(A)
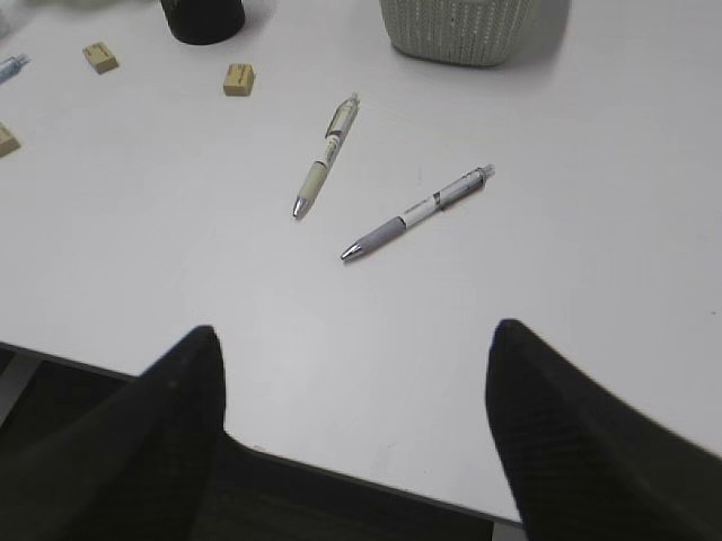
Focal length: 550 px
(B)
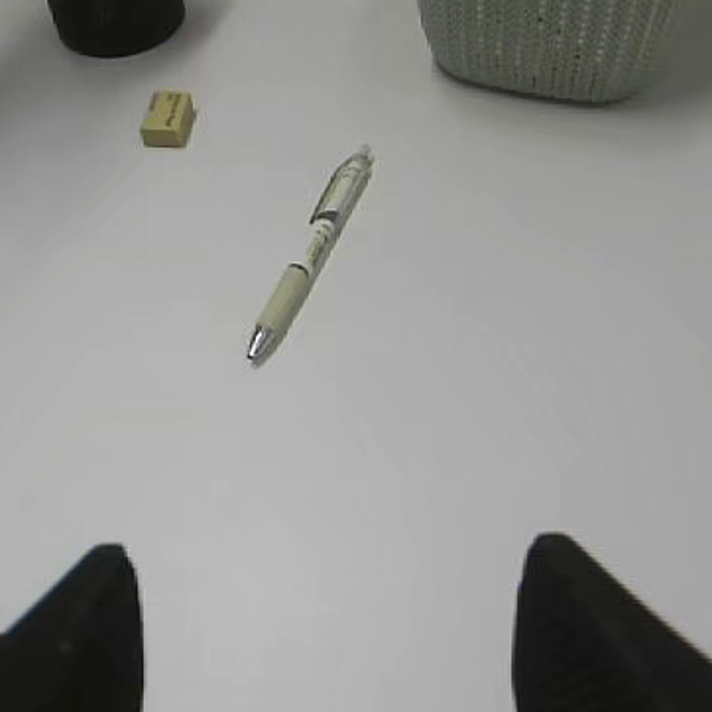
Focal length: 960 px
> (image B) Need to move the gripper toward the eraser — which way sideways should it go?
left
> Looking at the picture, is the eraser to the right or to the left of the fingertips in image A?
left
